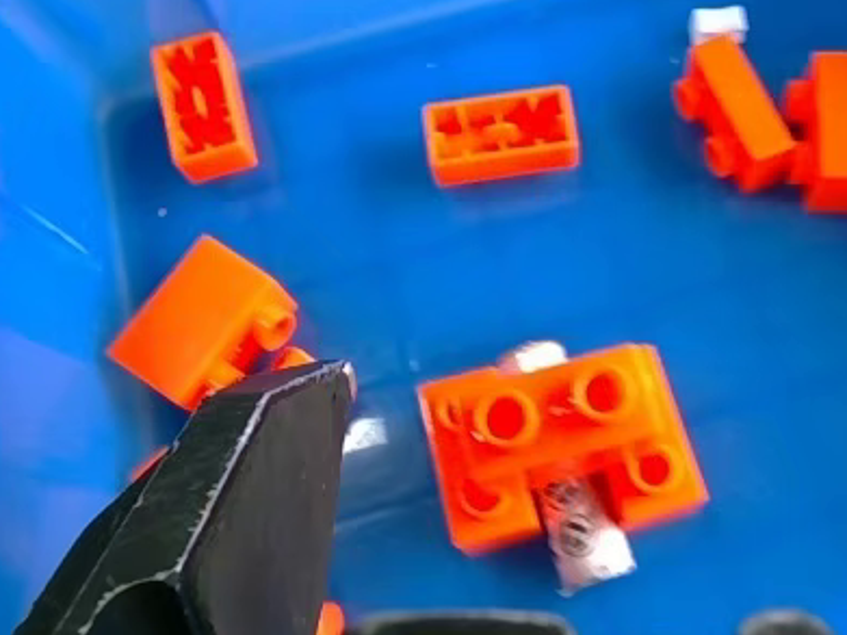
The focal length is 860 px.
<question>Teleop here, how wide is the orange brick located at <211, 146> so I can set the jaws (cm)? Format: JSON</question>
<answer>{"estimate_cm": 1.9}</answer>
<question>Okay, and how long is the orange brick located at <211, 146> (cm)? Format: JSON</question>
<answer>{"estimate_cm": 3.3}</answer>
